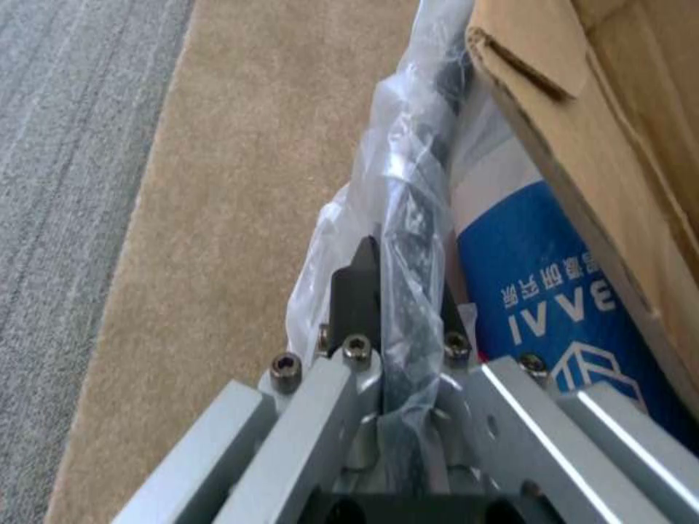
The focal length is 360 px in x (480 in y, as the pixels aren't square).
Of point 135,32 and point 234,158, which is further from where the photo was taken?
point 135,32

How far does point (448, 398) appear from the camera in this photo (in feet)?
0.327

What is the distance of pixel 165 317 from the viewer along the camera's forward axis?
40.5 cm

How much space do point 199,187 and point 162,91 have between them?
0.530 feet

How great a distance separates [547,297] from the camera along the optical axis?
0.423ft

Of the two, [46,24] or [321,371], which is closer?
[321,371]

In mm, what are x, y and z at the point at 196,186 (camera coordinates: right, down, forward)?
(-209, -78, 480)

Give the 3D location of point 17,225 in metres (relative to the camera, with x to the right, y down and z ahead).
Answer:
(-0.406, -0.034, 0.427)

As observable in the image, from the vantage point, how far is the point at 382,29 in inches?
26.69

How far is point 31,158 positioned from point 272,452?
1.919ft

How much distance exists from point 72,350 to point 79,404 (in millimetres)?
51

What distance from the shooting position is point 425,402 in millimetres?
99

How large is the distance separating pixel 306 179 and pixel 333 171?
0.042m

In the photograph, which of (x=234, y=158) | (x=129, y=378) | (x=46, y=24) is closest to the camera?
(x=129, y=378)

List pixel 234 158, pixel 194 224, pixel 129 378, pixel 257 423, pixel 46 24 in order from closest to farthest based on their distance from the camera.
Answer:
pixel 257 423 < pixel 129 378 < pixel 194 224 < pixel 234 158 < pixel 46 24

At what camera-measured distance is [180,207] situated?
0.465 metres

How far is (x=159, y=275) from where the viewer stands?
42.4 centimetres

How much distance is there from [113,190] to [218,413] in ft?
1.604

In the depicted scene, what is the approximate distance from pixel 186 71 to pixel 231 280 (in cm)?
30.2

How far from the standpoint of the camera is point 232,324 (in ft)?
1.354

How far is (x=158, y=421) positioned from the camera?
36.2 cm

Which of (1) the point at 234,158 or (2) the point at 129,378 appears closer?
(2) the point at 129,378

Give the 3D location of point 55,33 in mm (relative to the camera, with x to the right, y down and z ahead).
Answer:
(-471, -275, 560)
